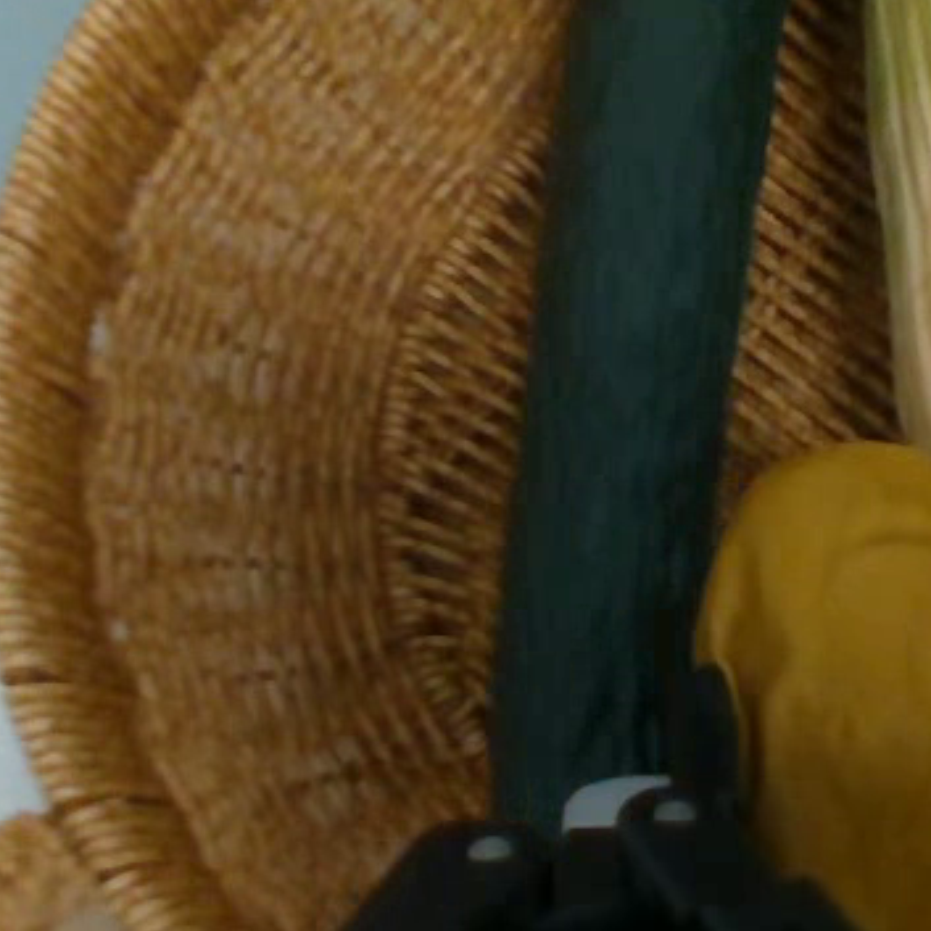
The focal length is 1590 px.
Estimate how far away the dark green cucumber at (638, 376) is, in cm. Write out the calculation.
Real span ≈ 3.4 cm
Edges: (532, 361), (727, 390)
Span in the image = √((727 − 532)² + (390 − 361)²) = 197 px
Depth = focal length × real span ÷ span in the image = 1590 × 3.4 ÷ 197 = 27.4 cm
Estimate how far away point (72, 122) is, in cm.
26.9
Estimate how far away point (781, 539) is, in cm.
19.1
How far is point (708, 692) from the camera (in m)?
0.181
